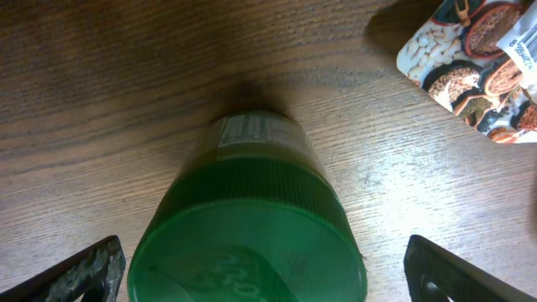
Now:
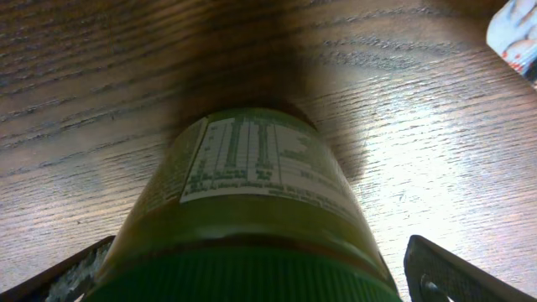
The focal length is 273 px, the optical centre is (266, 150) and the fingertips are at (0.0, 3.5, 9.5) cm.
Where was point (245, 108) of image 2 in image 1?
[251, 110]
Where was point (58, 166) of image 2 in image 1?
[116, 155]
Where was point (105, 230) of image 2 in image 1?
[143, 207]
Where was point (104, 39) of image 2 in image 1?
[162, 67]
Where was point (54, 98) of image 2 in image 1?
[122, 105]
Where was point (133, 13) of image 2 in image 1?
[182, 51]
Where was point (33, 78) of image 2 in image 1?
[112, 91]
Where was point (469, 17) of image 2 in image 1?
[394, 54]
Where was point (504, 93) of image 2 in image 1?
[426, 103]
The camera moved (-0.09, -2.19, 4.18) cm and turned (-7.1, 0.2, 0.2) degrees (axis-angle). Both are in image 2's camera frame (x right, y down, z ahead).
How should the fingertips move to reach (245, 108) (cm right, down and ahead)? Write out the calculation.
Same point in image 1: (251, 110)
Lens distortion: small
With the camera's turn undone = (251, 110) rotated by (7.1, -0.2, -0.2) degrees = (249, 75)
Shift in y = 75 - 108 = -33 px
Pixels from centre = 75 - 150 = -75 px
Depth = (focal length · move down - pixels from centre · move ahead) / shift = (273 · (-2.19) - (-75) · 4.18) / (-33) = (-597.87 - (-313.5)) / (-33) = -284.37 / (-33) = 8.6 cm
Right of the camera = (x - centre x) · depth / focal length = (245 - 266) · 8.6 / 273 = -0.7 cm
Down from the camera = (y - centre y) · depth / focal length = (108 - 150) · 8.6 / 273 = -1.3 cm
From the fingertips = (right, down, depth) - fingertips = (-0.7, -1.3, 8.6) - (0.0, 3.5, 9.5) = (-0.7, -4.8, -0.9) cm
Between the fingers? no
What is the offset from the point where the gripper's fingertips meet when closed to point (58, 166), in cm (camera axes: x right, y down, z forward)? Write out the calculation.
Same point in image 1: (116, 155)
Lens distortion: small
With the camera's turn undone = (116, 155) rotated by (7.1, -0.2, -0.2) degrees = (114, 122)
Shift in x = 114 - 58 = 56 px
Pixels from centre = 114 - 266 = -152 px
Depth = (focal length · move right - pixels from centre · move ahead) / shift = (273 · (-0.09) - (-152) · 4.18) / 56 = (-24.57 - (-635.36)) / 56 = 610.79 / 56 = 10.9 cm
Right of the camera = (x - centre x) · depth / focal length = (58 - 266) · 10.9 / 273 = -8.3 cm
Down from the camera = (y - centre y) · depth / focal length = (166 - 150) · 10.9 / 273 = 0.6 cm
From the fingertips = (right, down, depth) - fingertips = (-8.3, 0.6, 10.9) - (0.0, 3.5, 9.5) = (-8.3, -2.9, 1.4) cm
Between the fingers? no
